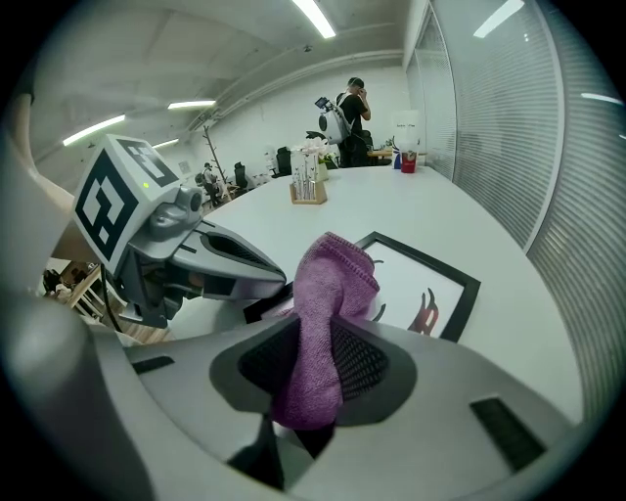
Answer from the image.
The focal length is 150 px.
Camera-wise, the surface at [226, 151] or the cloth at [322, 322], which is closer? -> the cloth at [322, 322]
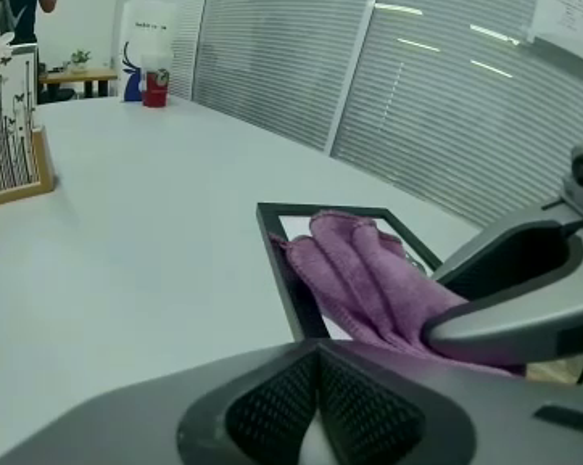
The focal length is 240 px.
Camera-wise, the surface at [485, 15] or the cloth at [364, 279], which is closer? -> the cloth at [364, 279]
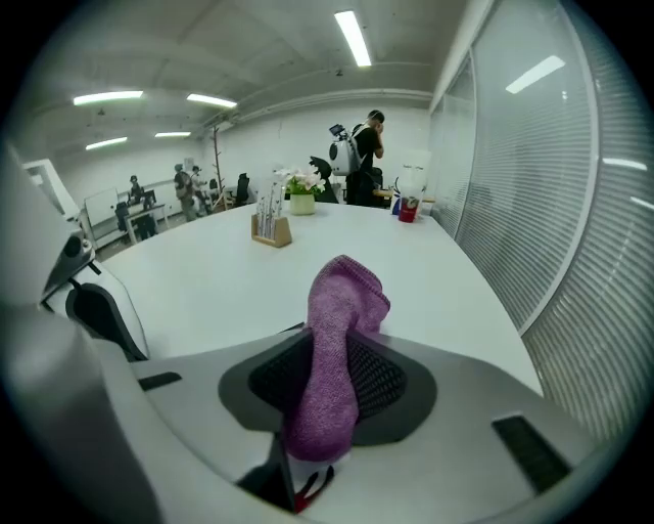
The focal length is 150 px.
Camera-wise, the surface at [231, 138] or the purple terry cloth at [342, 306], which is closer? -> the purple terry cloth at [342, 306]
